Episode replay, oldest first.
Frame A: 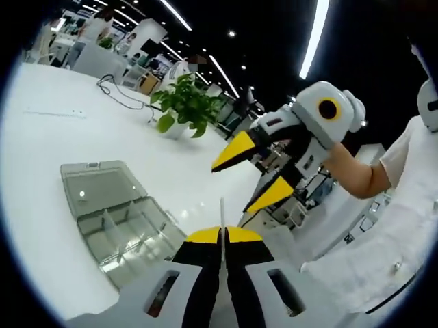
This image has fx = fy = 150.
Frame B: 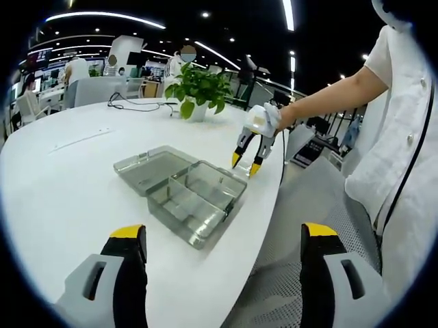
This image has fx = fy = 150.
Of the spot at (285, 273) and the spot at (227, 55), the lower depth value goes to the spot at (285, 273).
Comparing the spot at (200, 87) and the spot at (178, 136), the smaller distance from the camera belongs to the spot at (178, 136).
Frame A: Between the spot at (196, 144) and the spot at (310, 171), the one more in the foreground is the spot at (310, 171).
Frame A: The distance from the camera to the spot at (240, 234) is 0.090m.
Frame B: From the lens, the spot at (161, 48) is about 3.599m away.
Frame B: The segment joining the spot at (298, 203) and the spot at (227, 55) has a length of 5.609m.
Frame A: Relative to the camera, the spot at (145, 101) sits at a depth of 0.884m.
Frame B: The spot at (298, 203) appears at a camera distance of 0.288m.
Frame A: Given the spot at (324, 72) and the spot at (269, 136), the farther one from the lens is the spot at (324, 72).
